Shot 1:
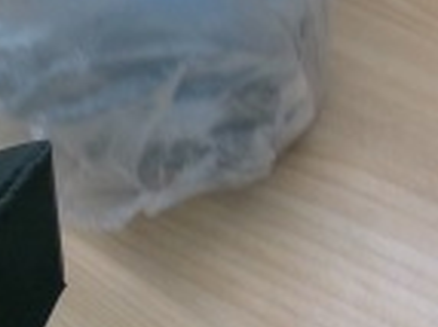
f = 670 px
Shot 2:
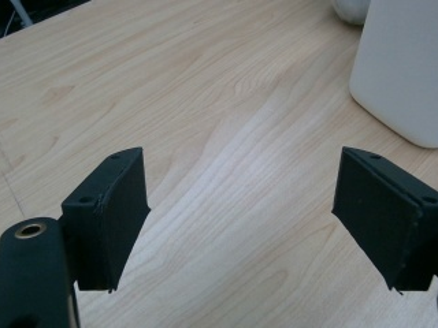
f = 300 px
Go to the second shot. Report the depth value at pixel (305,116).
approximately 0.269 m
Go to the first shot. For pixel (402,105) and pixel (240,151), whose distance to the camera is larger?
pixel (402,105)
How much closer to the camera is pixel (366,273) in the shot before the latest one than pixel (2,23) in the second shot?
1.516 m
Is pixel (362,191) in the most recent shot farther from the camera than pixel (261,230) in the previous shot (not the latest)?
no
